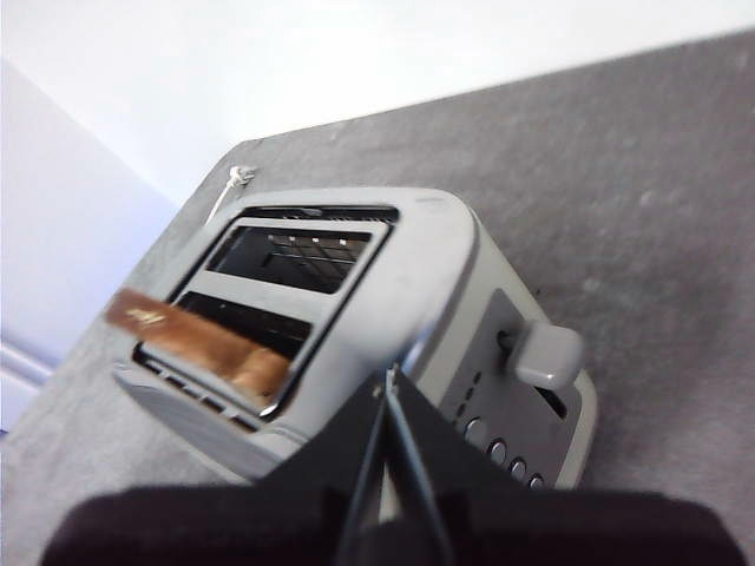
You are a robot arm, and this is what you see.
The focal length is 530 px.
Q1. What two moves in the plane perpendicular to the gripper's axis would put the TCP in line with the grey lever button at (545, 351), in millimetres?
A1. 64mm to the right and 33mm down

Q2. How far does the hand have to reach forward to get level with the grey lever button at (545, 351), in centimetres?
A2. 8.7cm

